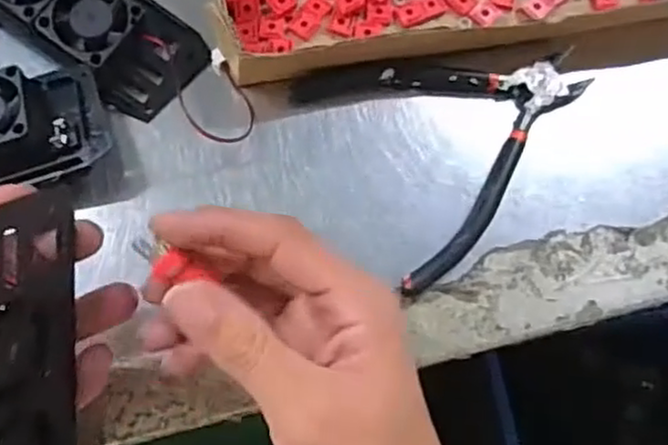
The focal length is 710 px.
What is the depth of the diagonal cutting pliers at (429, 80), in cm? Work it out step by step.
Opposite edges: (289, 91), (586, 89)
True size parallel to the image plane ≈ 14.8 cm
Size in the image = √((586 − 289)² + (91 − 89)²) = 297 px
Depth = focal length × true size / size in the image = 710 × 14.8 / 297 = 35.4 cm
